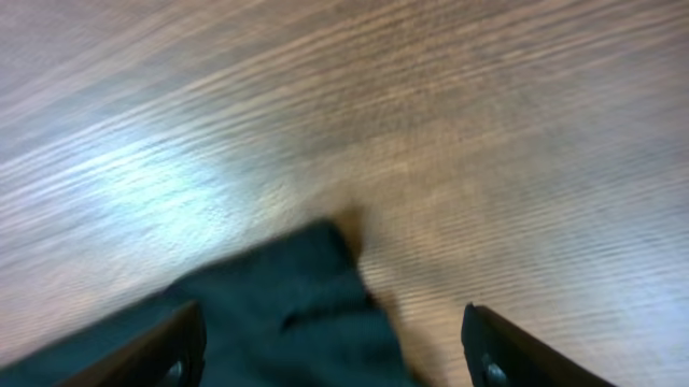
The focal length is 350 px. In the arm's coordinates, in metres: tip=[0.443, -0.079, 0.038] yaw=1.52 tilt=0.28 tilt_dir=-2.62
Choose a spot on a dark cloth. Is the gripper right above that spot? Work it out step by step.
Dark cloth: pixel (299, 332)
Where the gripper would land: (358, 260)
Gap right in the picture ≈ -0.024 m
Gap up in the picture ≈ -0.035 m
Picture right, in the arm's axes = (cos(yaw), sin(yaw)) = (cos(1.52), sin(1.52)) = (0.051, 0.999)
Picture up, in the arm's axes = (-sin(yaw), cos(yaw)) = (-0.999, 0.051)
Move = gap right * picture right + gap up * picture up = -0.024 * (0.051, 0.999) + (-0.035) * (-0.999, 0.051) = (0.034, -0.026) m
New position = tip + move = (0.443, -0.079) + (0.034, -0.026) = (0.477, -0.105) m
Length of the move = sqrt(0.034^2 + (-0.026)^2) = 0.043 m
Lined up (within 0.02 m)? 0.043 >= 0.02, so no
